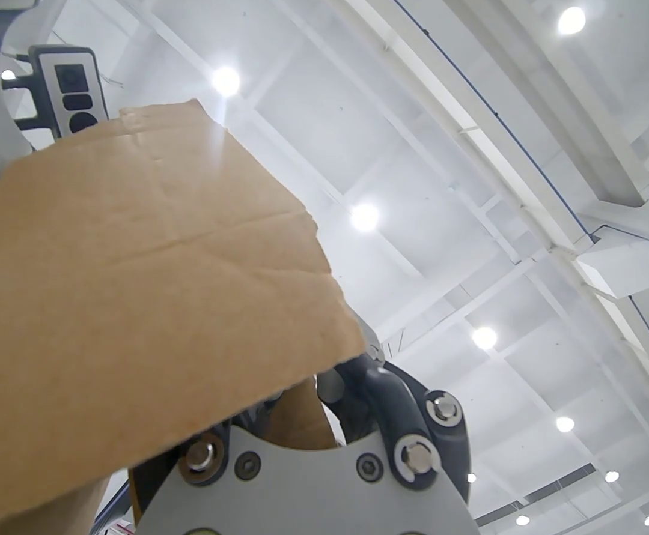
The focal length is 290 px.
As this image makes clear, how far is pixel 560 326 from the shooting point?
600.3 cm

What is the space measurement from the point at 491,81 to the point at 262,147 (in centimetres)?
453.1

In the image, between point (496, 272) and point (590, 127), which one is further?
point (496, 272)

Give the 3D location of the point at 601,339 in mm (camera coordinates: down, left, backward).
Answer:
(1477, -5706, -5862)

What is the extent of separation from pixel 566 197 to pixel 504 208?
101.2cm

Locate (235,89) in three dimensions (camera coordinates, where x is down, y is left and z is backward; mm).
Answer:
(-3921, 1945, -6090)

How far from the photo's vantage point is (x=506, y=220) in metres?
5.766

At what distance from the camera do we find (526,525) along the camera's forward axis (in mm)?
7358

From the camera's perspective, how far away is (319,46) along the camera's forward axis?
558.9 centimetres

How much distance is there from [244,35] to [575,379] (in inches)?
401.39

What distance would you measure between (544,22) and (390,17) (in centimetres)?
209.8

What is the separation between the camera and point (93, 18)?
5.321 metres

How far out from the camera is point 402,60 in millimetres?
4716

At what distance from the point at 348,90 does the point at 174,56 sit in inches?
154.46

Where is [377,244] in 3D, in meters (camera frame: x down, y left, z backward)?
(-0.514, -1.199, -6.591)

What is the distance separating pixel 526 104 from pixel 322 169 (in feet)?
12.598

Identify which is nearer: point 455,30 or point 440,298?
point 455,30

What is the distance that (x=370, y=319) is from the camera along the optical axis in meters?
7.040

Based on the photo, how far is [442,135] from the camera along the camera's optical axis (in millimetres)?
5715

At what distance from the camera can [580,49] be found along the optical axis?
433.0 centimetres

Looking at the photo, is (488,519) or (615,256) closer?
(615,256)
